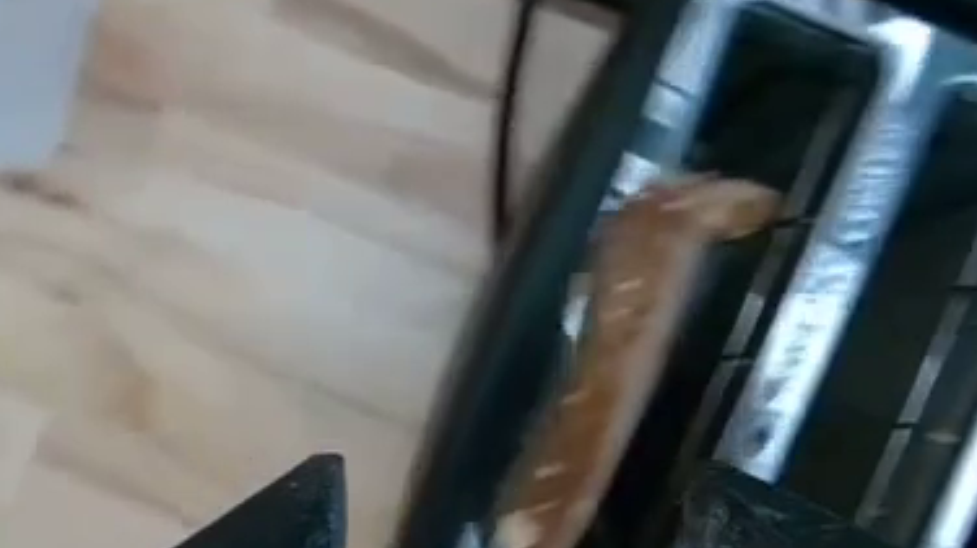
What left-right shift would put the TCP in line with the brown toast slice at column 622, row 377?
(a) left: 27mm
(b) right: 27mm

b

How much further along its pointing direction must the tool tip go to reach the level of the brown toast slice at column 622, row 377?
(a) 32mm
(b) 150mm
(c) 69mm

c

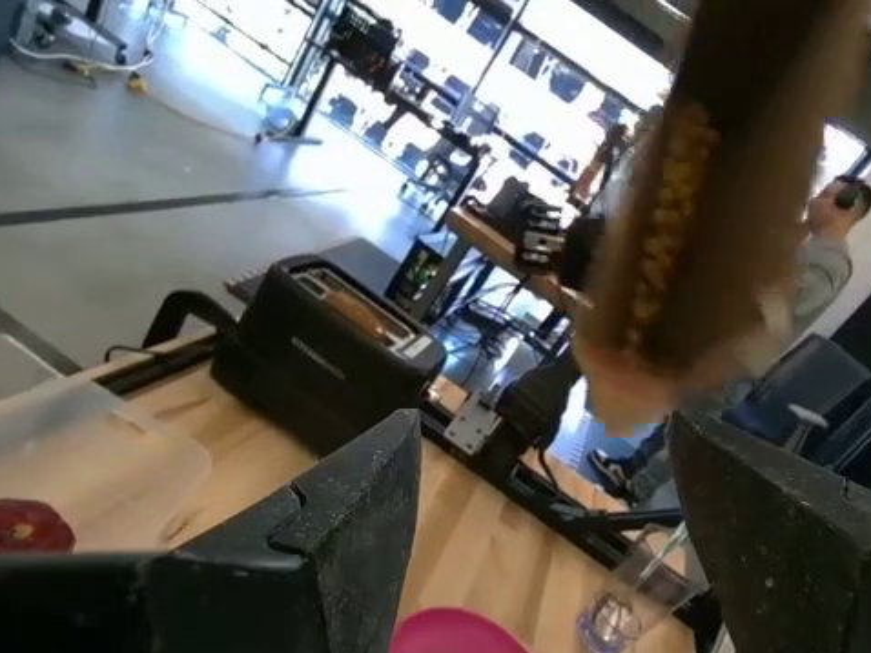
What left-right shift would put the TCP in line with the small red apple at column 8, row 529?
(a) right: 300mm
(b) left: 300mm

b

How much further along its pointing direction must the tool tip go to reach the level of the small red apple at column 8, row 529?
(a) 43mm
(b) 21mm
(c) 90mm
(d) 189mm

d

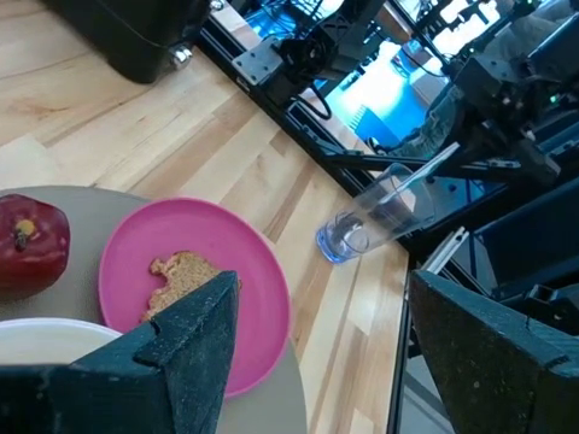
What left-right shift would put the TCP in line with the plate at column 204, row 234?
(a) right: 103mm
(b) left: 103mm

b

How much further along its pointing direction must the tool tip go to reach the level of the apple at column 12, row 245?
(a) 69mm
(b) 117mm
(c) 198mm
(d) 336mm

b

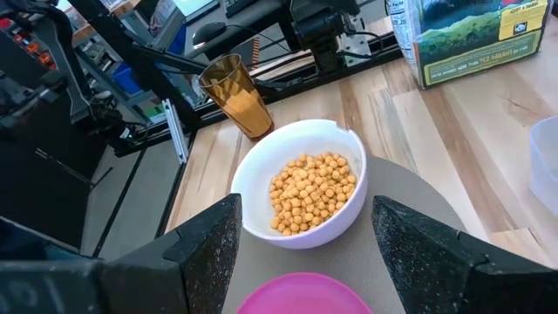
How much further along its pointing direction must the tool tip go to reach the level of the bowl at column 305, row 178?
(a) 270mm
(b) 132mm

a

